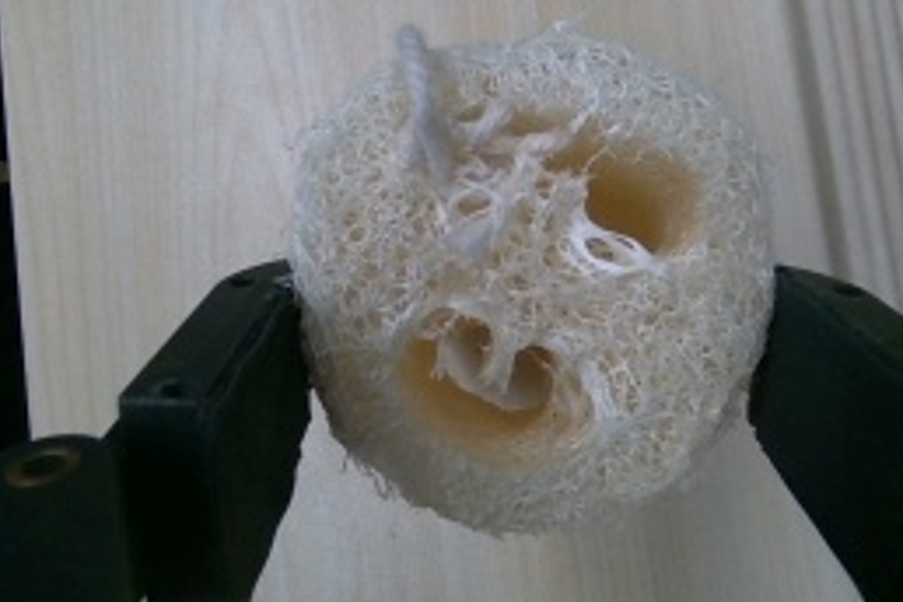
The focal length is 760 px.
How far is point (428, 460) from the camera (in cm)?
7.7
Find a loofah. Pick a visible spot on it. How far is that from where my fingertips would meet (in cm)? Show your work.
Where the fingertips would meet: pixel (517, 299), depth ≈ 11.2 cm
Loofah: pixel (533, 267), depth ≈ 7.4 cm
Forward = object depth − fingertip depth = 7.4 − 11.2 = -3.8 cm
Right of the fingertips ≈ -0.1 cm
Down from the fingertips ≈ -0.5 cm
Distance = √(forward² + right² + down²) = √((-3.8)² + (-0.1)² + (-0.5)²) = 3.8 cm
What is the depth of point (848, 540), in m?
0.075
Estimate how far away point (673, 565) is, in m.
0.178
